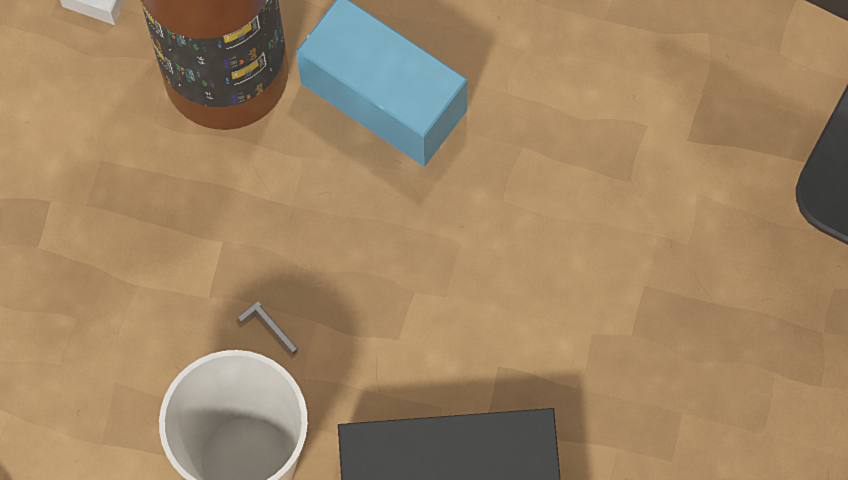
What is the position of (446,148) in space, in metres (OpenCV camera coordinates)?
(0.013, -0.055, 1.653)

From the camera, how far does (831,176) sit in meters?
1.635

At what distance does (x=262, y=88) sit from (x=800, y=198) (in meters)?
0.324

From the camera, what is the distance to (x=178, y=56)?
1.551 metres

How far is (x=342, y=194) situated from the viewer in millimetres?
1645

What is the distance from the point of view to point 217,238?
1637 millimetres

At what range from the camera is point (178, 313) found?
162.4cm

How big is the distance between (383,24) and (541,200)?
0.464 feet

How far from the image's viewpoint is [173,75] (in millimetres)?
1593

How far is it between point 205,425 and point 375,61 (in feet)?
0.765

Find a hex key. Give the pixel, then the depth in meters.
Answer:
(269, 324), 1.616 meters

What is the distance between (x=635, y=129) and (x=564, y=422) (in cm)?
18.6

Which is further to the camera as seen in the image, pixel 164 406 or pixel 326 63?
pixel 326 63

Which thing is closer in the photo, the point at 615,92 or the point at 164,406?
the point at 164,406

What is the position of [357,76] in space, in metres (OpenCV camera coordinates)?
(-0.039, -0.095, 1.606)

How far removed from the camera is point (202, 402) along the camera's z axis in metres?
1.554

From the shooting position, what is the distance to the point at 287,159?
1651 mm
